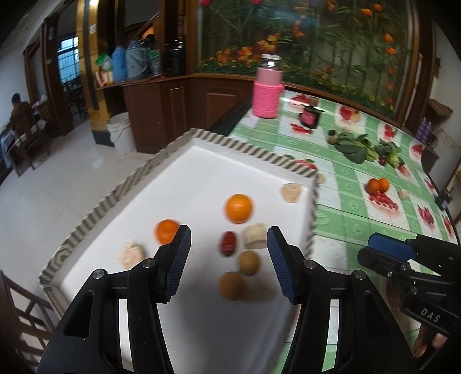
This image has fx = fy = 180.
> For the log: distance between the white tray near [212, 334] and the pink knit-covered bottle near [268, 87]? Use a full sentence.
distance from the white tray near [212, 334] to the pink knit-covered bottle near [268, 87] is roughly 504 mm
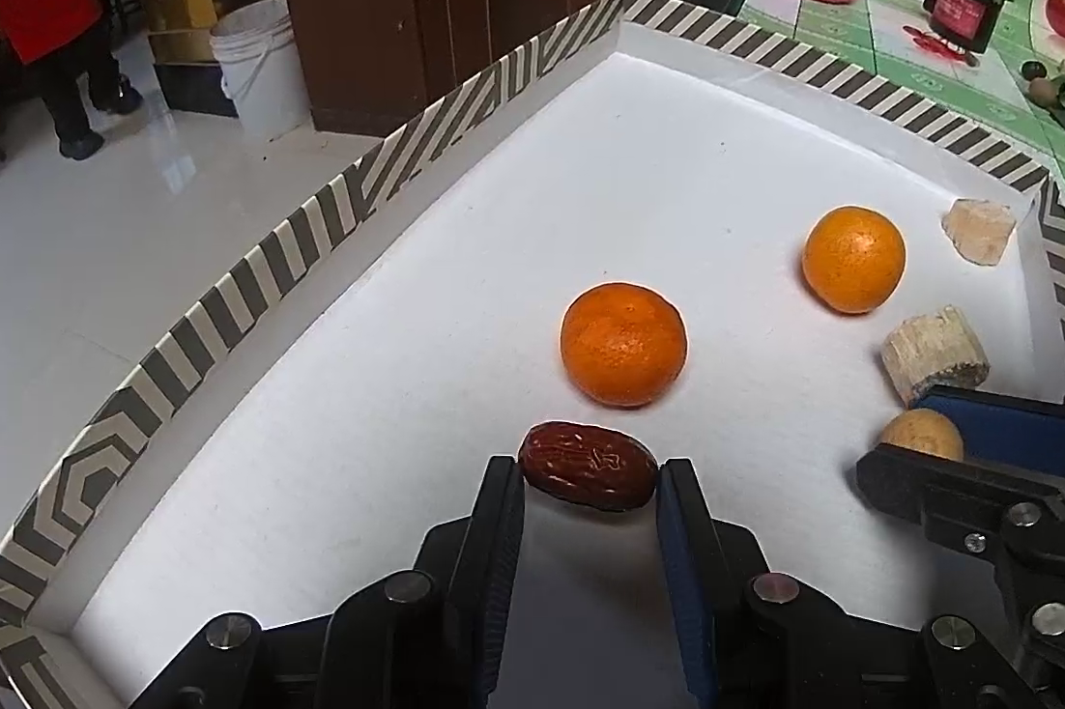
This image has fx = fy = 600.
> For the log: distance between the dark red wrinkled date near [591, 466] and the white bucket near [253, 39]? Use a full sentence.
distance from the dark red wrinkled date near [591, 466] to the white bucket near [253, 39] is roughly 1760 mm
